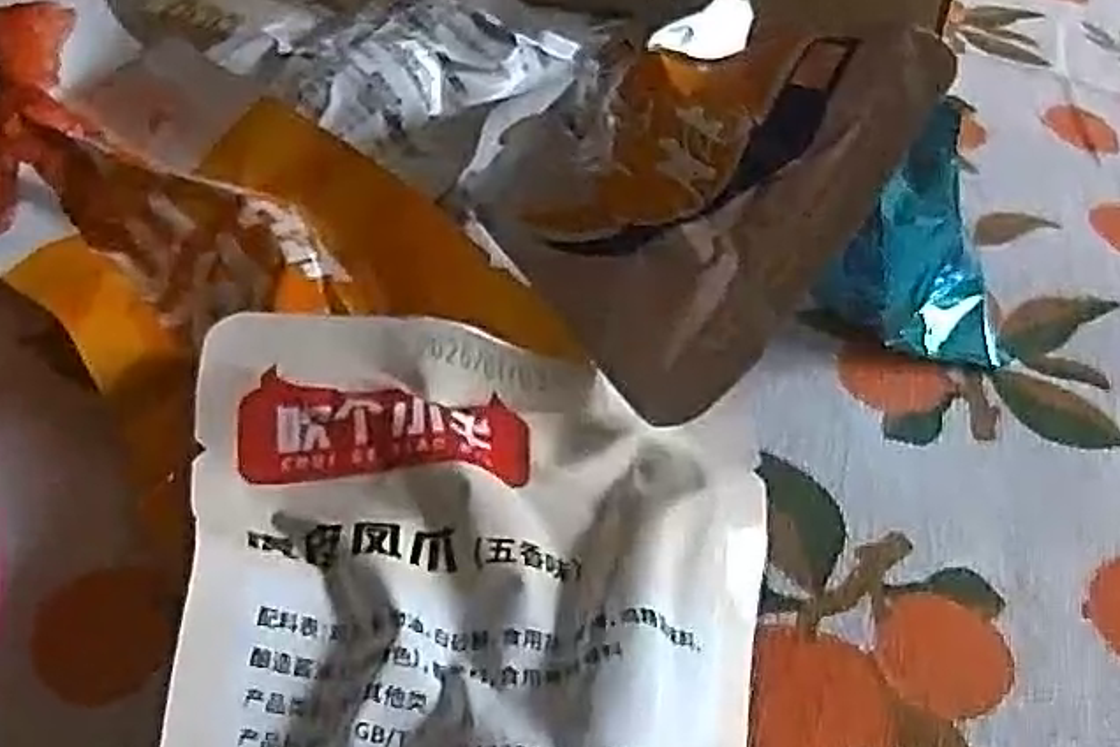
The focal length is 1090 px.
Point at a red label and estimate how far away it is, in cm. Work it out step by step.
Location: (294, 432)
Endpoints: (238, 427), (527, 429)
Apparent size = √((527 − 238)² + (429 − 427)²) = 289 px
True size ≈ 3.7 cm
Depth = focal length × true size / apparent size = 1090 × 3.7 / 289 = 14.0 cm
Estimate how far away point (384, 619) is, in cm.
11.9
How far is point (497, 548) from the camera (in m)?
0.126
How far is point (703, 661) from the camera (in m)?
0.120
